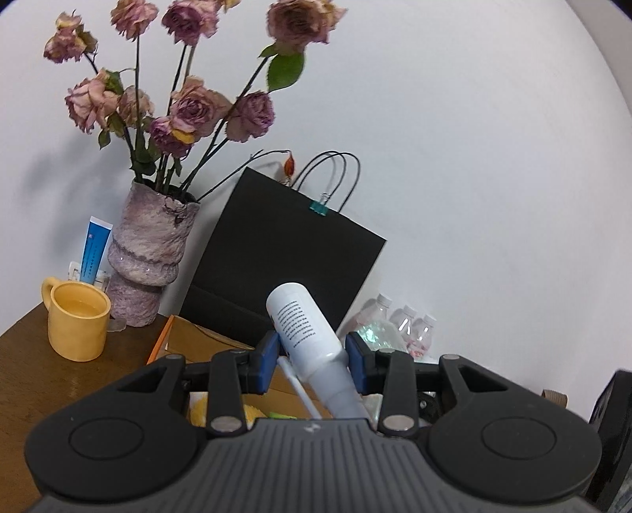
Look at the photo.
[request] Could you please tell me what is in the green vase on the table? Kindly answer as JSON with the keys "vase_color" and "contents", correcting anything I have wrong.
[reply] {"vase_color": "mottled pinkish-grey, not green", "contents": "dusky pink and purple flowers"}
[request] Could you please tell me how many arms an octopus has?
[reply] An octopus has eight arms.
[request] Does the white bottle at (302,326) or the blue tube at (95,249) sit farther from the camera?
[reply] blue tube
[request] The black paper bag at (277,253) to the white bottle at (302,326), how far? Use m. Just the number.
[reply] 0.308
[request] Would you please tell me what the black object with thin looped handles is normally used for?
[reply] Carrying shopping or gifts
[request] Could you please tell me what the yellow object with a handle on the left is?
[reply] It is a yellow mug.
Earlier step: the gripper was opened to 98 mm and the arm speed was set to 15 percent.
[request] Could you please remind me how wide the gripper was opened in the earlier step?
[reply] 98 mm
